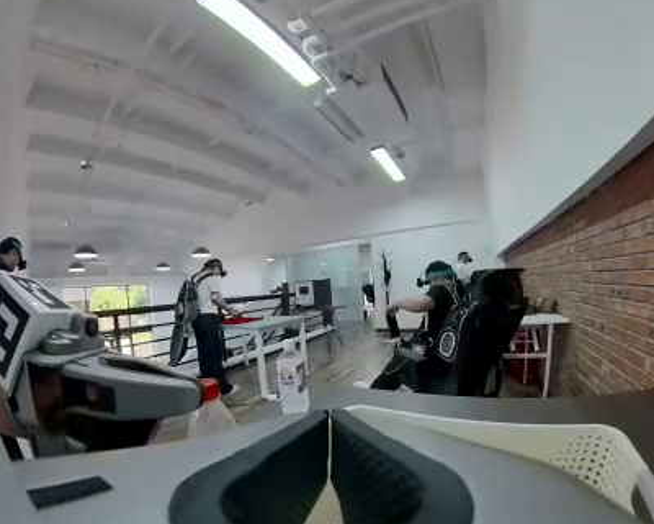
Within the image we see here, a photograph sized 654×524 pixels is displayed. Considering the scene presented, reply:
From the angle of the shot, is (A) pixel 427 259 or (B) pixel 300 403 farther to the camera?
(A) pixel 427 259

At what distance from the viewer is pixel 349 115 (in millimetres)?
2427

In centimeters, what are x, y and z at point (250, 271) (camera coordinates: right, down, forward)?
(-170.2, 18.6, 538.6)

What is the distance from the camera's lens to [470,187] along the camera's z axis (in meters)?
4.355

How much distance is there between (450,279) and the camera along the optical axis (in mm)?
1616

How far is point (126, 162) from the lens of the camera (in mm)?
3412

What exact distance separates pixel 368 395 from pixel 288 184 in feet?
17.039

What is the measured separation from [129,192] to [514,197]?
619.8 centimetres

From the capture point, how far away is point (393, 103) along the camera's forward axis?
223.0cm

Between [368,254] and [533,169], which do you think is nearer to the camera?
[533,169]

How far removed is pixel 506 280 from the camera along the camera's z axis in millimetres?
1029

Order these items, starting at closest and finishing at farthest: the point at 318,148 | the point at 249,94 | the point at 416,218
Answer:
the point at 249,94 < the point at 318,148 < the point at 416,218

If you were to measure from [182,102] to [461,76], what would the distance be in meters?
3.140

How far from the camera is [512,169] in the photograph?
195.6 centimetres

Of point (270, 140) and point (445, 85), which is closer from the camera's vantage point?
point (445, 85)

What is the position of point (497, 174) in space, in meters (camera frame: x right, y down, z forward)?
(2.165, -1.164, 2.729)

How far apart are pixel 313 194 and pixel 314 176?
1.537 ft

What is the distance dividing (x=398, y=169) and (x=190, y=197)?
14.272 feet

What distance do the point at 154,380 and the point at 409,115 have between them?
3.743 meters

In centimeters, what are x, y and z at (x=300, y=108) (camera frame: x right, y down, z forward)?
(-37.0, -210.6, 314.4)

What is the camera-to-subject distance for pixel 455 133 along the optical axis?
3262 millimetres

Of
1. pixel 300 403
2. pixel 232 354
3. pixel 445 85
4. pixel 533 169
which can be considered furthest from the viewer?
pixel 232 354

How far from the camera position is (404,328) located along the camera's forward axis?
188.29 inches
